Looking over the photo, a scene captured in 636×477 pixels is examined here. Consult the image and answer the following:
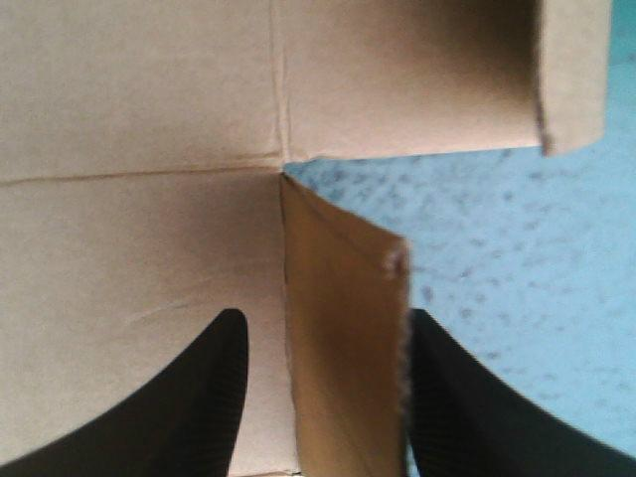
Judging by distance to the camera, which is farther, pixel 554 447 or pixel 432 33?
pixel 432 33

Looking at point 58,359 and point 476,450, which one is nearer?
point 476,450

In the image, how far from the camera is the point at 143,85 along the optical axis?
0.139 metres

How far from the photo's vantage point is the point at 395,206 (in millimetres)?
159

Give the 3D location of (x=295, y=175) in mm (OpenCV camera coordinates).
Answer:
(-6, -12, 151)

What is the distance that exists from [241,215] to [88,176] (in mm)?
45

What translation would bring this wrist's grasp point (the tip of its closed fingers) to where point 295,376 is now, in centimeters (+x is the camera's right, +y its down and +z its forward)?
(-0.8, 2.0, 3.6)

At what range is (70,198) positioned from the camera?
141 millimetres

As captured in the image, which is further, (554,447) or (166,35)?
(166,35)

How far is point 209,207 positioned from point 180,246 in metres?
0.015

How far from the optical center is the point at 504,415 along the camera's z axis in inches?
2.96

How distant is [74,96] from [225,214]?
5.2 cm

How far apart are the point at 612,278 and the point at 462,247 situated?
0.198 feet

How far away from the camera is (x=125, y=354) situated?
0.497 ft

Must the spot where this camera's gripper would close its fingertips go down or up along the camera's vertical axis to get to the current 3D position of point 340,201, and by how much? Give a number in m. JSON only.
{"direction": "up", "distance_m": 0.037}

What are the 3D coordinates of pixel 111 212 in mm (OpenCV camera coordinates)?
(-60, -1, 144)

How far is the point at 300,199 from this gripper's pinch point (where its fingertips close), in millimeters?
39

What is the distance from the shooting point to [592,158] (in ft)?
0.555

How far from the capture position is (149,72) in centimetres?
13.9

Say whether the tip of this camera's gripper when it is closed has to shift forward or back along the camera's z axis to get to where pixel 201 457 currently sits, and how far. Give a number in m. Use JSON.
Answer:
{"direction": "back", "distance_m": 0.042}

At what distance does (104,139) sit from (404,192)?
9.2 cm

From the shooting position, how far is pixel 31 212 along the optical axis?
0.460 feet

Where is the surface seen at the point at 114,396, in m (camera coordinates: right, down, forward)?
(-0.062, 0.056, 0.153)

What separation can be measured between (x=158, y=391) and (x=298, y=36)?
0.343ft

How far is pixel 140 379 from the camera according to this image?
0.504 feet
